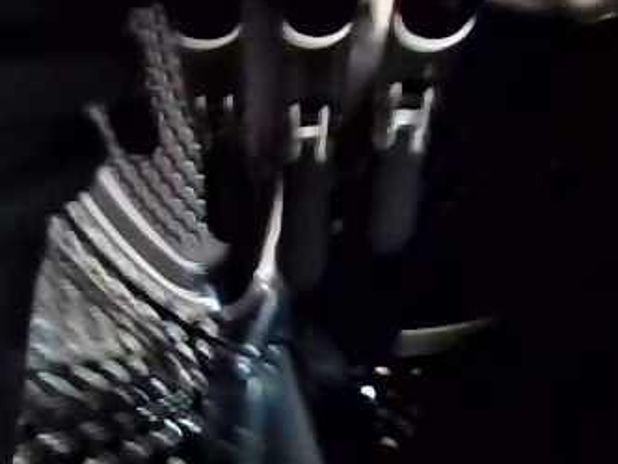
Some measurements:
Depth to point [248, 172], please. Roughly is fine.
13 cm
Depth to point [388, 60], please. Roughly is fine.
11 cm
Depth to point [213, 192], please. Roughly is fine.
14 cm
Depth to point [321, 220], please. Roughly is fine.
13 cm
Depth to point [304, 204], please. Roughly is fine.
13 cm
